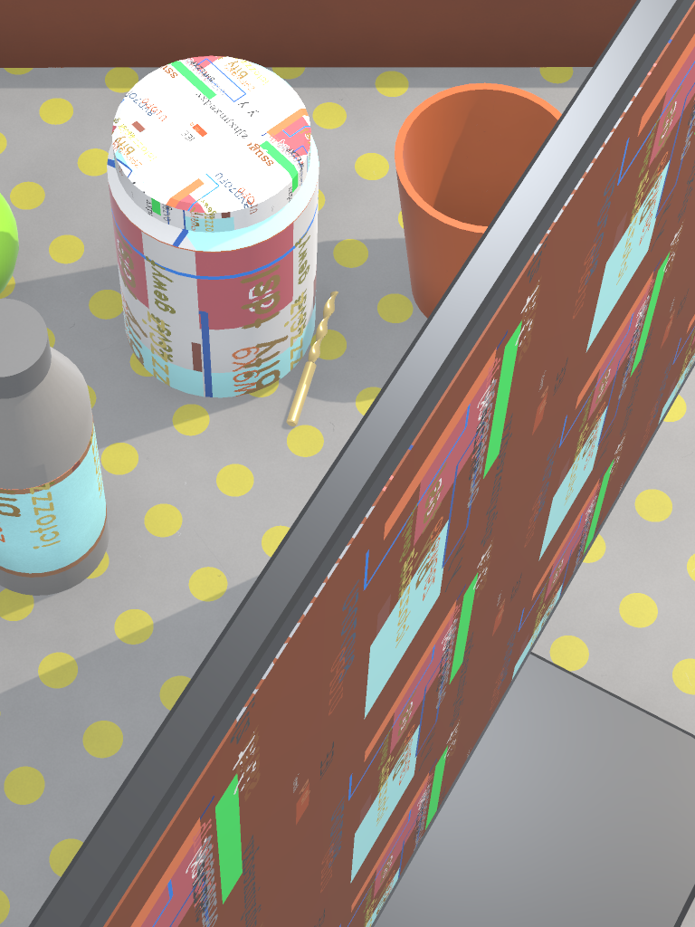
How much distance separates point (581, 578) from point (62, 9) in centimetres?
31.8

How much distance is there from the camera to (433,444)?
39.4cm

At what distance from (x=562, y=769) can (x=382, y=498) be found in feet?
1.280

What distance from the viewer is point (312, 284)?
80.3 centimetres

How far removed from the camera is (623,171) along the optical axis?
445mm

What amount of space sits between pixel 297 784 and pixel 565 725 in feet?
1.121

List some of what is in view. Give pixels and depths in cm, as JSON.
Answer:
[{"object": "jar", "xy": [215, 224], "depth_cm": 73.0}]

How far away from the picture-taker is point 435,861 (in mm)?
727

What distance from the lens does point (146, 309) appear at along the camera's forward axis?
0.787 meters

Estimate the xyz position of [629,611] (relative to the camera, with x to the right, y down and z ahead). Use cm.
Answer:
(10.4, 5.5, 78.8)

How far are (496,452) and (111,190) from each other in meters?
0.326

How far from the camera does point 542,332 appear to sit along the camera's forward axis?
0.444 metres

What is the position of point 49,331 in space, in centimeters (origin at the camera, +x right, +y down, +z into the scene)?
(-11.7, -5.2, 84.2)

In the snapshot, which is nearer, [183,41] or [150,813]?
[150,813]

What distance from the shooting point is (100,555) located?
78.9 centimetres

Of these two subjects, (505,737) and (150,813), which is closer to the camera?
(150,813)

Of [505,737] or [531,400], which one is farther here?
[505,737]

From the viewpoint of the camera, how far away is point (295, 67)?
35.89 inches
